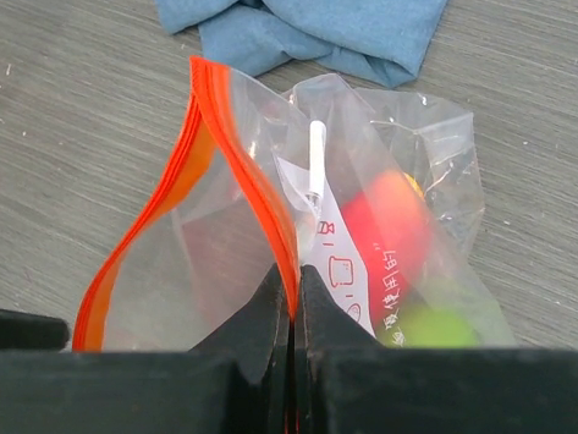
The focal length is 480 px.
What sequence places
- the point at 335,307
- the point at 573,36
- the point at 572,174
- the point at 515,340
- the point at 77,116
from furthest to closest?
the point at 77,116 → the point at 573,36 → the point at 572,174 → the point at 515,340 → the point at 335,307

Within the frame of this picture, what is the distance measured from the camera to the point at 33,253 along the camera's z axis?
0.39 m

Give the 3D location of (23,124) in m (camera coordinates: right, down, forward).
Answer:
(-0.229, -0.080, 0.417)

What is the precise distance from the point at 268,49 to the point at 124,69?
13.5 cm

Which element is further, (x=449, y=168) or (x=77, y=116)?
(x=77, y=116)

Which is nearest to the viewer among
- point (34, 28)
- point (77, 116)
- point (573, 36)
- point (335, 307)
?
point (335, 307)

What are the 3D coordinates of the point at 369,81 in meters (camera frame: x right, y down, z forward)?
(0.065, -0.109, 0.382)

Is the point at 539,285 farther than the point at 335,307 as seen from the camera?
Yes

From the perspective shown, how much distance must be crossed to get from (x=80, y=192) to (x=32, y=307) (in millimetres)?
97

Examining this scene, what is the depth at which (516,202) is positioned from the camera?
34.7 cm

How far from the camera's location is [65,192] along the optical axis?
39.6cm

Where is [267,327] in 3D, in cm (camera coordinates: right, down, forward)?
(-0.4, 2.1, 9.4)

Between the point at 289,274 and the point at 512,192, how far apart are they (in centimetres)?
28.0

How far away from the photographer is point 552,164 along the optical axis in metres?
0.35

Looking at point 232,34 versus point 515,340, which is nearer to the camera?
point 515,340

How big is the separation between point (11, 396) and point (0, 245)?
42.0 cm

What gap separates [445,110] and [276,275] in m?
0.28

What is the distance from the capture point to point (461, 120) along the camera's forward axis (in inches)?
14.28

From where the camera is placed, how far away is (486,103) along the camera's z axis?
1.202 feet

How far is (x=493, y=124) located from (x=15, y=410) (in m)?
0.38

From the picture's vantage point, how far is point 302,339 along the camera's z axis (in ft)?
0.29

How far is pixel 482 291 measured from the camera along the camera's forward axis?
329 mm

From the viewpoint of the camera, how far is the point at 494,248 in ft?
1.12
